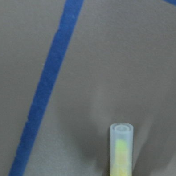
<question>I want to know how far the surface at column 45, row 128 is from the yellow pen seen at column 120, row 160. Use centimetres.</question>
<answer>Estimated: 5.7 centimetres.</answer>
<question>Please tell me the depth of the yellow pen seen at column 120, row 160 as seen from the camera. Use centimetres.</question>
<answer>It's roughly 14.3 centimetres from the lens.</answer>
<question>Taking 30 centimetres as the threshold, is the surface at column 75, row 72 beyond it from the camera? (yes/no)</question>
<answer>No</answer>
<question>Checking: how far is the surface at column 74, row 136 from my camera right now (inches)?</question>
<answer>Estimated at 5.9 inches.</answer>
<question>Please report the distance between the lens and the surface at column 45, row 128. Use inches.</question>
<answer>Around 5.8 inches.</answer>
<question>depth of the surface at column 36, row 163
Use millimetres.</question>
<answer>156 millimetres from the camera.</answer>
